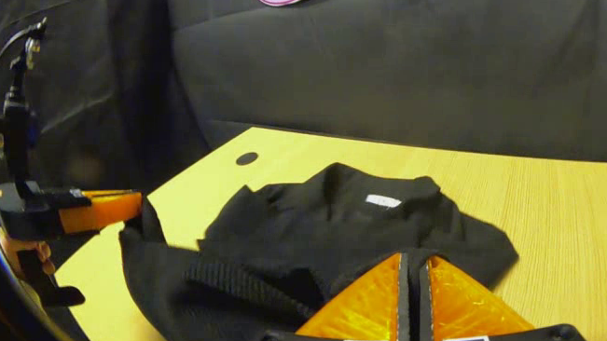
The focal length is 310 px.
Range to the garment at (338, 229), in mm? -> 368 millimetres
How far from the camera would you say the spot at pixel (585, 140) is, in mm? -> 364 millimetres
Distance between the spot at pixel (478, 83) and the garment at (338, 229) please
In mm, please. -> 369 millimetres
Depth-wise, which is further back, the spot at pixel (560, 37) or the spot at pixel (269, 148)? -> the spot at pixel (269, 148)
